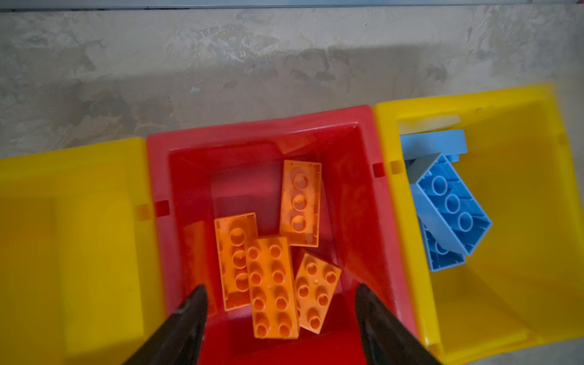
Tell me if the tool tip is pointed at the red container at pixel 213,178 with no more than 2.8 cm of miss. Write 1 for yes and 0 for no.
0

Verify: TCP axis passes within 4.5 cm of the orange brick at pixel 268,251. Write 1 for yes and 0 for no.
1

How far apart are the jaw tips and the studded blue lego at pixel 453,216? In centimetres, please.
roughly 13.9 cm

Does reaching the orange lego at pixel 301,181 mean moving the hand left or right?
right

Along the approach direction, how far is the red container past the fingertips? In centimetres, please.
roughly 9.3 cm

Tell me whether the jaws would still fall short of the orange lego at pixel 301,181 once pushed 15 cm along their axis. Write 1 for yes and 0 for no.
0

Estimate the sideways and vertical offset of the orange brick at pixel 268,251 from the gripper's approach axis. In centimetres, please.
0.7 cm left, 2.1 cm down

